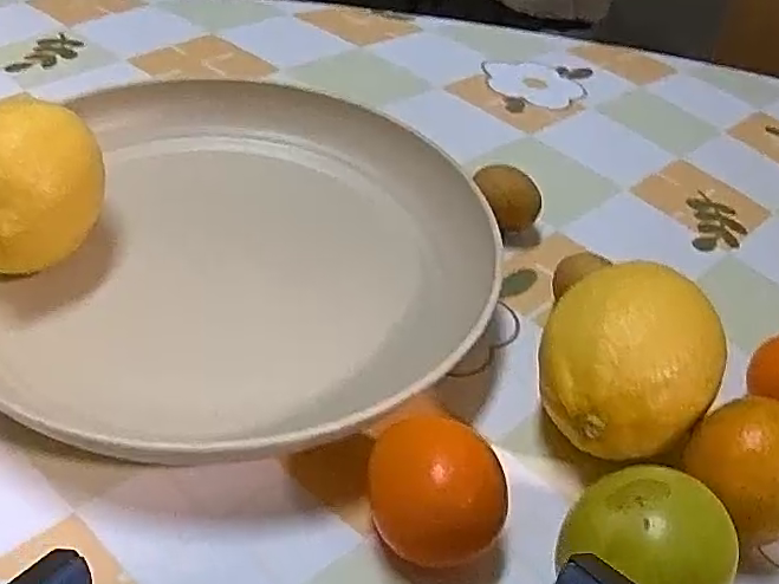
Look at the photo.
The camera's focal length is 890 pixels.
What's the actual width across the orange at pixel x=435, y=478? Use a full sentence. The width across the orange at pixel x=435, y=478 works out to 3.6 cm.
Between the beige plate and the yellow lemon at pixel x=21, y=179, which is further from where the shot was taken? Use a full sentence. Comparing the yellow lemon at pixel x=21, y=179 with the beige plate, the object at greater depth is the beige plate.
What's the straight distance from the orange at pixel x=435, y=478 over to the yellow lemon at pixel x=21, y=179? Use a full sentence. Taking depth into account, the orange at pixel x=435, y=478 and the yellow lemon at pixel x=21, y=179 are 15.3 cm apart.
